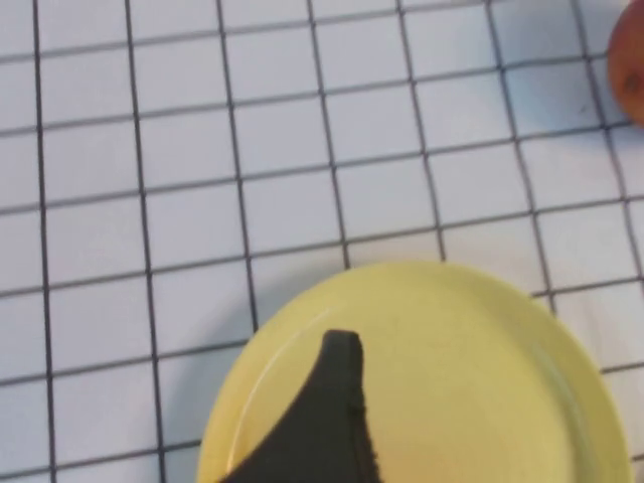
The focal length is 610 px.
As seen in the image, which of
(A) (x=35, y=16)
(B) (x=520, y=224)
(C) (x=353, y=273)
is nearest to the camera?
(C) (x=353, y=273)

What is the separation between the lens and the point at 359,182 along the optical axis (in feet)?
1.018

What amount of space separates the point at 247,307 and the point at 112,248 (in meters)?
0.073

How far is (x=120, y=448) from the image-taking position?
277 mm

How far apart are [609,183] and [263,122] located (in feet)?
0.591

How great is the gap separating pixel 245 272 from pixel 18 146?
13.3 centimetres

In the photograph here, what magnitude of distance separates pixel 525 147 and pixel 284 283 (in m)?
0.144

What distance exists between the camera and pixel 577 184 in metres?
0.312

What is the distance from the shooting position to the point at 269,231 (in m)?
0.303

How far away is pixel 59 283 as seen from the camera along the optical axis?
294mm

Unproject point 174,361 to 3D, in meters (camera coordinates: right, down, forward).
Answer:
(-0.067, 0.053, 0.286)

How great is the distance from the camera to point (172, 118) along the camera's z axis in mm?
316

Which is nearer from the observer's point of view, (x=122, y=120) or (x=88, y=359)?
(x=88, y=359)

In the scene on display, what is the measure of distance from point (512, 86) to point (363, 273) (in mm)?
136

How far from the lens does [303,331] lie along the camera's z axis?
0.285 metres

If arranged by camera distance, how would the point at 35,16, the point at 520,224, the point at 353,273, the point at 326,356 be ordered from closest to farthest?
the point at 326,356
the point at 353,273
the point at 520,224
the point at 35,16

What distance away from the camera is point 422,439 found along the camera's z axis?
27.7 cm

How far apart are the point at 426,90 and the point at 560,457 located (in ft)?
0.630

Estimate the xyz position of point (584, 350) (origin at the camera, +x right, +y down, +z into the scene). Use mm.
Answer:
(117, 45, 270)

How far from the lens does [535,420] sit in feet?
0.915

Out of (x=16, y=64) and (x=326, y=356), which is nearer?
(x=326, y=356)

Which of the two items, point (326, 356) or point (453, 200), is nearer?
point (326, 356)

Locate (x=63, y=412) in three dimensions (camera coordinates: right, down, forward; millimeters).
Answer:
(-116, 74, 280)
